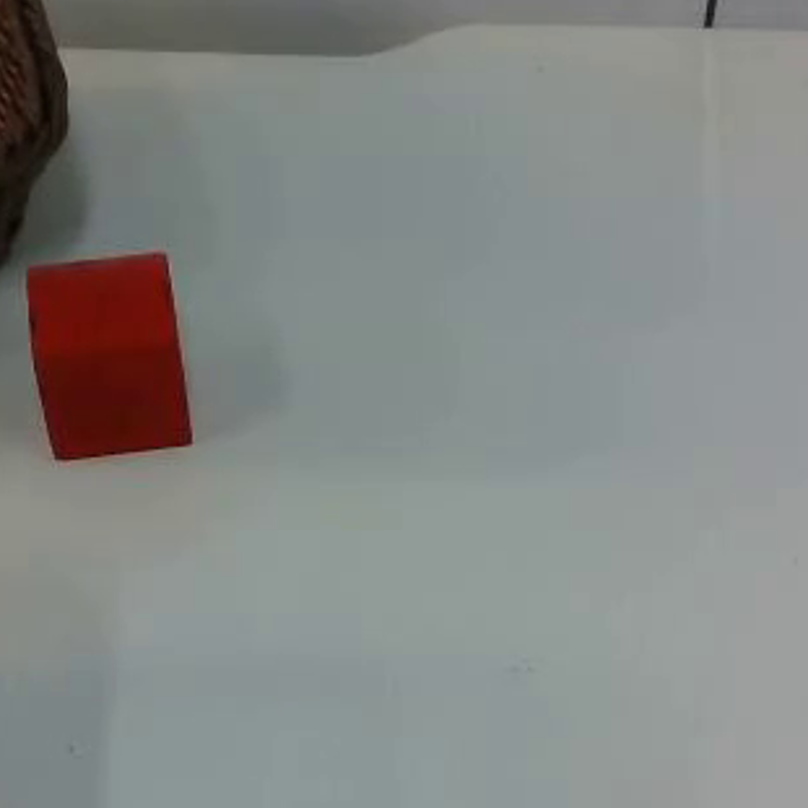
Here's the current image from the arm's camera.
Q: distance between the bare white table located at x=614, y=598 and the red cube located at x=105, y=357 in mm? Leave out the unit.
184
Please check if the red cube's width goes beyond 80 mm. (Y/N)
N
